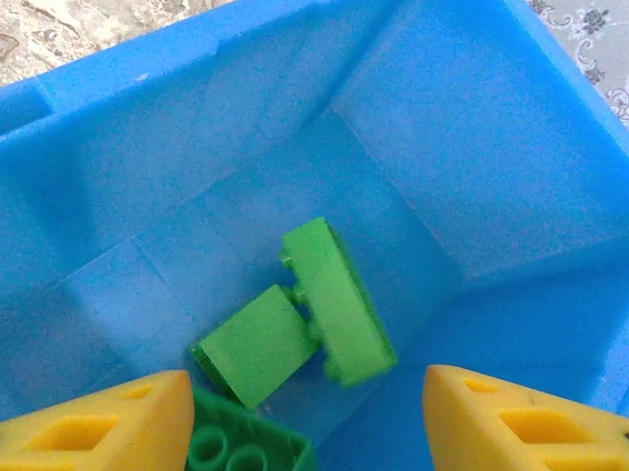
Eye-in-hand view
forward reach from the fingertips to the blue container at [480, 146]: 123 millimeters
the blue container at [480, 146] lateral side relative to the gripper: right
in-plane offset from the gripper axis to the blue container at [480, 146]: 80 millimeters right / 21 millimeters up
